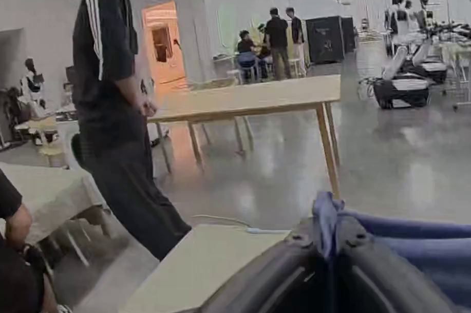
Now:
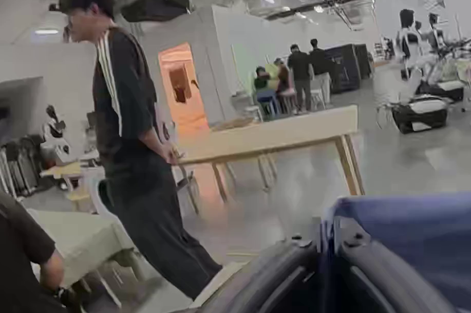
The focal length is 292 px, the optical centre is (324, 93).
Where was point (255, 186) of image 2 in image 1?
[230, 148]
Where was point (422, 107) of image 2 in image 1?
[404, 85]
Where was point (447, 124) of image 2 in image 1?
[427, 104]
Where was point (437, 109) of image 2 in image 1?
[419, 88]
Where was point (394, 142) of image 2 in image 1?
[372, 116]
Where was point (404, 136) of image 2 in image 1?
[383, 111]
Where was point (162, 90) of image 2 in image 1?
[143, 47]
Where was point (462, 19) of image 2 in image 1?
[453, 3]
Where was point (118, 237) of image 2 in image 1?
[88, 193]
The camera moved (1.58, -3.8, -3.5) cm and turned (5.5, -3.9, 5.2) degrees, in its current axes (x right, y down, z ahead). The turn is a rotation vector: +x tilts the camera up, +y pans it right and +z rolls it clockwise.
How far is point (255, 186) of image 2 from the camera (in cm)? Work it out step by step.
Match in image 1: (230, 148)
Lens distortion: small
Corrected for the turn = (230, 148) rotated by (-5.5, 3.9, -5.2) degrees = (256, 184)
Disparity in y = 184 − 186 = -2 px, too small to triangulate
Estimated depth ≈ 302.5 cm
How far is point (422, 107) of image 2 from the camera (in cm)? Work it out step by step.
Match in image 1: (404, 85)
Lens distortion: small
Corrected for the turn = (404, 85) rotated by (-5.5, 3.9, -5.2) degrees = (426, 105)
Disparity in x = 426 − 422 = 4 px, too small to triangulate
Estimated depth ≈ 345.8 cm
